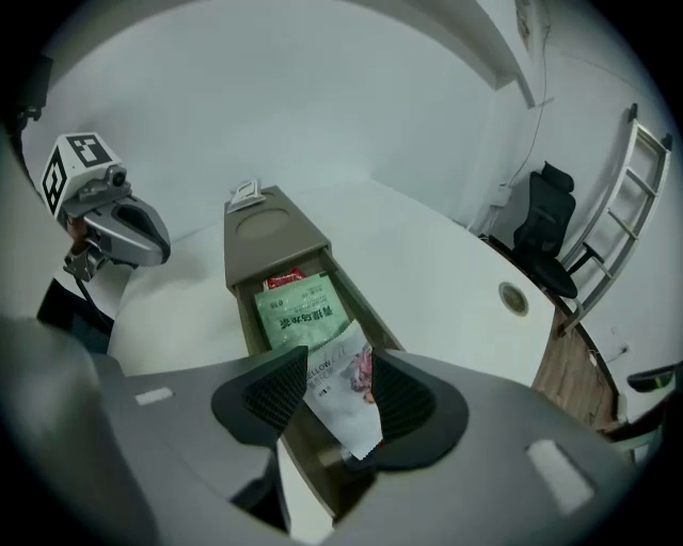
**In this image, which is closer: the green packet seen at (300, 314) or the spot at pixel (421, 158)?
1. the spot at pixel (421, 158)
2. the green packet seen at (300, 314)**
2. the green packet seen at (300, 314)

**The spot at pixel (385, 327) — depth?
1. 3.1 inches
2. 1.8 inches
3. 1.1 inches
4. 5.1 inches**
4. 5.1 inches

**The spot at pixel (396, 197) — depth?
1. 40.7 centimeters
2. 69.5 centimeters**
1. 40.7 centimeters

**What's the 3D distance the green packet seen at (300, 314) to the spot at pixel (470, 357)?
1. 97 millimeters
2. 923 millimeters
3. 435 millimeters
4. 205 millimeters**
4. 205 millimeters

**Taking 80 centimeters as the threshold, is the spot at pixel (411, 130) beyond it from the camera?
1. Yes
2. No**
2. No

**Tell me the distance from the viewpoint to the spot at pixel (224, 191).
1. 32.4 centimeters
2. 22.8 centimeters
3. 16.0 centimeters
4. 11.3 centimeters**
1. 32.4 centimeters

